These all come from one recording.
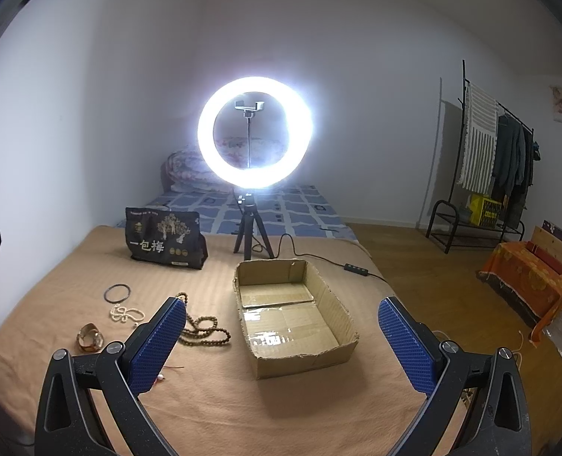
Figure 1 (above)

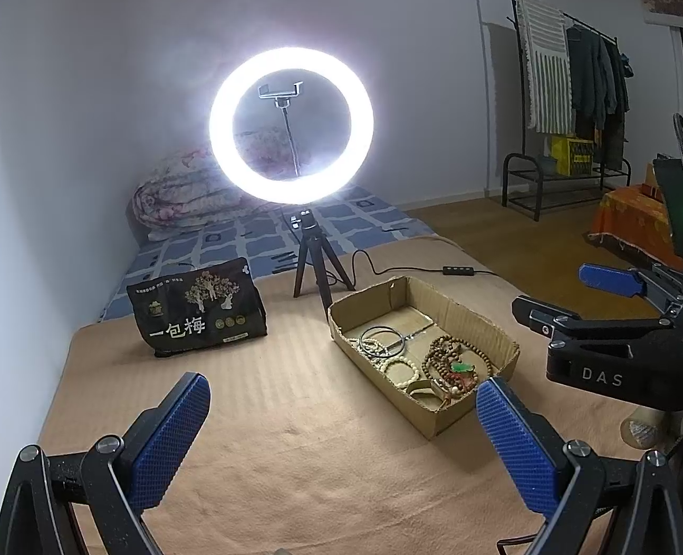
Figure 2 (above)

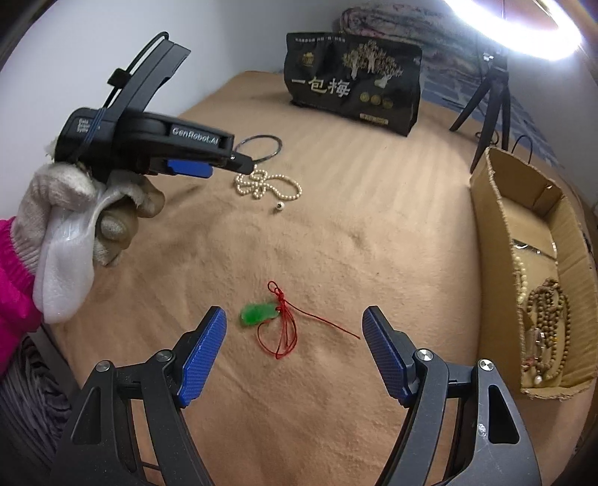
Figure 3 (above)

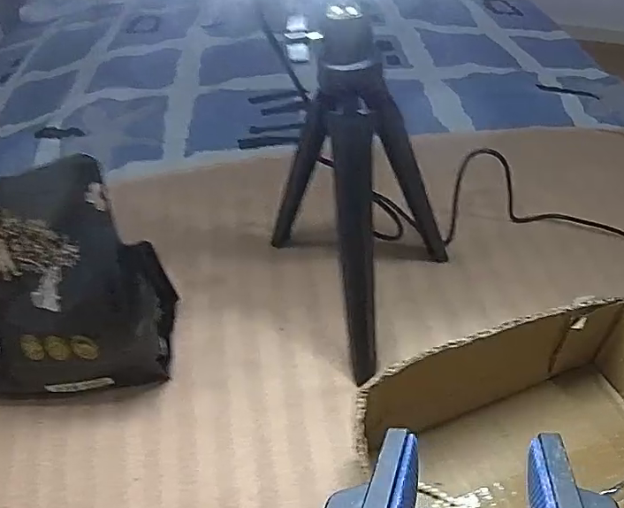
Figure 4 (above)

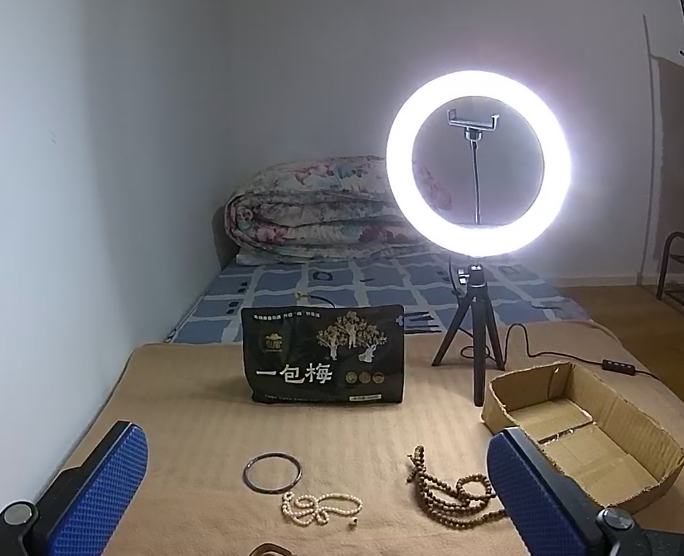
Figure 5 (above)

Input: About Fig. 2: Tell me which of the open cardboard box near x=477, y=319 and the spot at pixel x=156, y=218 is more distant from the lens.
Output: The spot at pixel x=156, y=218
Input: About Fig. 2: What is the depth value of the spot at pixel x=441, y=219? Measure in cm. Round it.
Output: 188 cm
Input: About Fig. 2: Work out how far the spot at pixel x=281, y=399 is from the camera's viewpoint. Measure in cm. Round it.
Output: 44 cm
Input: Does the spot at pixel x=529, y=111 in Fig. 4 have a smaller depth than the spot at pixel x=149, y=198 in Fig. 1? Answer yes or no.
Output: Yes
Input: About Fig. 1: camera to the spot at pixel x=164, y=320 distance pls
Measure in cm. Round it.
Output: 8 cm
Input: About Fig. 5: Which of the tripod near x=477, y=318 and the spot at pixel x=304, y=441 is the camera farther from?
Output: The tripod near x=477, y=318
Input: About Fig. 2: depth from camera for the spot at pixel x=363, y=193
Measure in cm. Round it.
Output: 139 cm
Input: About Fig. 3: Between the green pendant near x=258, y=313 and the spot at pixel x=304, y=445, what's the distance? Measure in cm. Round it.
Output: 11 cm
